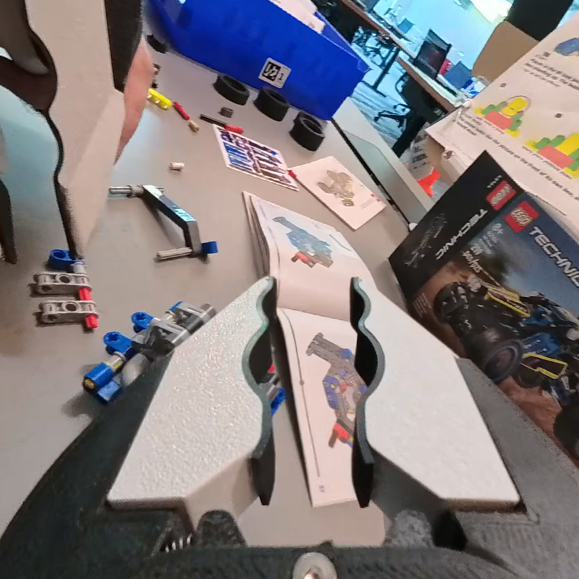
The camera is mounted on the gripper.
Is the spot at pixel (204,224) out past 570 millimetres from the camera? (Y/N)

N

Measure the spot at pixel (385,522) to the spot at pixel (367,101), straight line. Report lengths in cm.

About 561.2 centimetres apart.

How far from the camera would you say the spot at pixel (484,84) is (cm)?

It's roughly 187.8 centimetres from the lens.

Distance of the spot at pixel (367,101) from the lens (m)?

The depth is 5.089 metres.

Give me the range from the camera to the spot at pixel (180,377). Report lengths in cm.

The spot at pixel (180,377) sits about 8.8 centimetres away.

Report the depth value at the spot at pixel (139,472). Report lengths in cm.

Depth: 6.6 centimetres.

